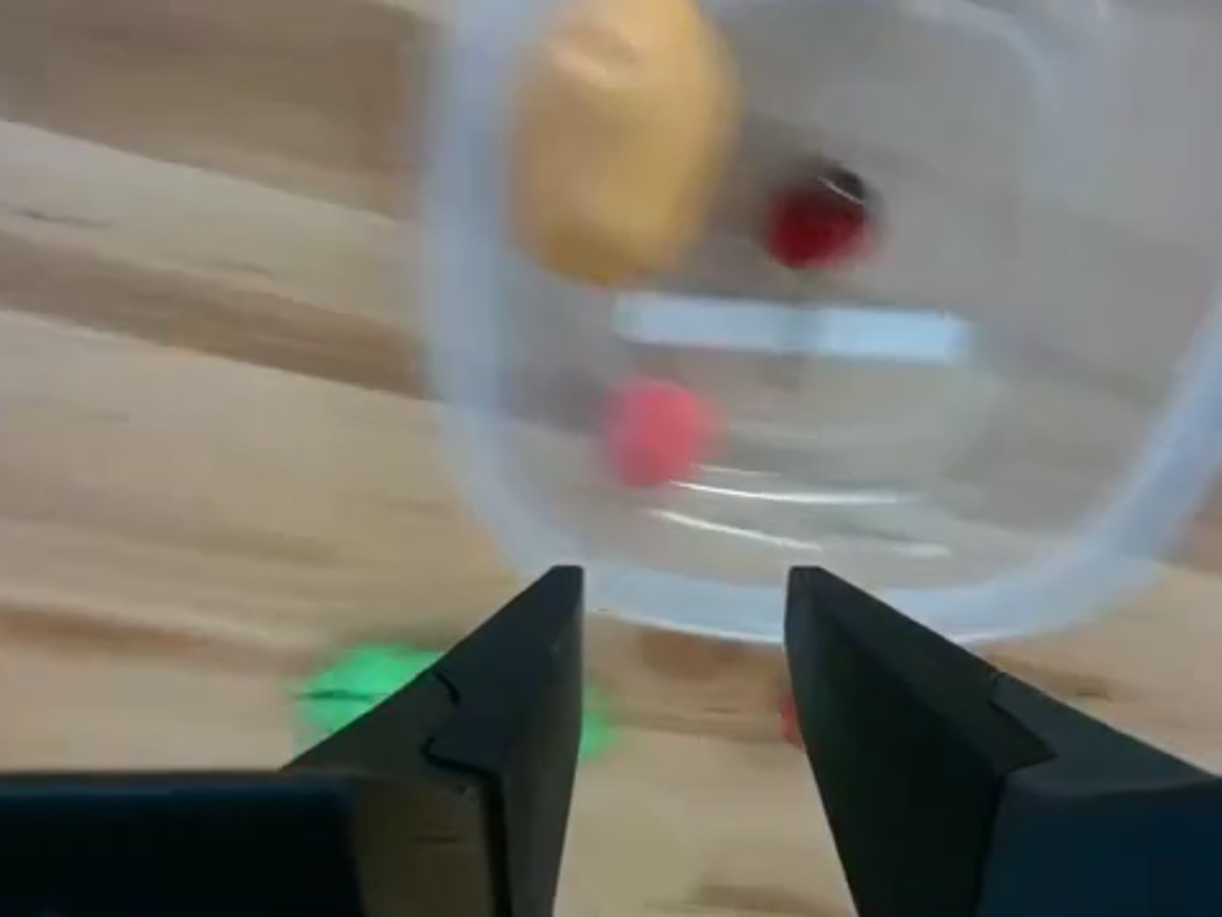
Looking at the picture, what's the actual width of the small pink ball located at 655,436 in centimeters?
2.6 cm
Judging by the image, how wide do you think the red cherry located at 818,217 is in centimeters?
2.5 cm
Estimate depth: the tan potato. [centimeters]
14.5 cm
the depth at the small pink ball located at 655,436 in centimeters?
21.9 cm
